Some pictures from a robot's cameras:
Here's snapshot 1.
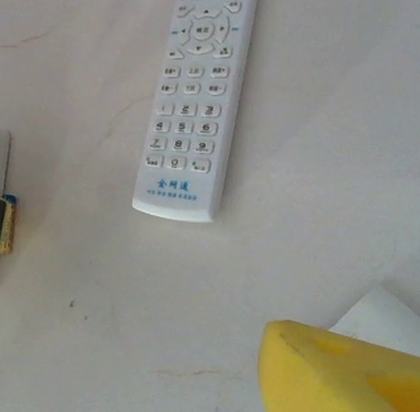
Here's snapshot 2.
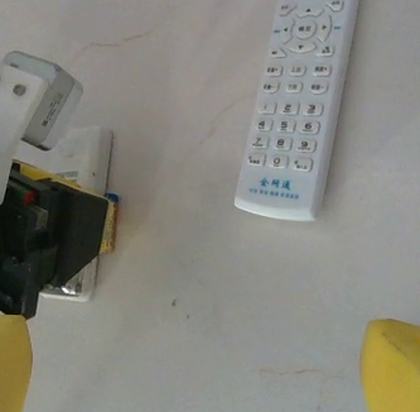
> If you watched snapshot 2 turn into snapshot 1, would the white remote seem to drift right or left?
Left.
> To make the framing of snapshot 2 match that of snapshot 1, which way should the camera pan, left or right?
Right.
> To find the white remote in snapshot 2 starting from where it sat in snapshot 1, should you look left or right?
Right.
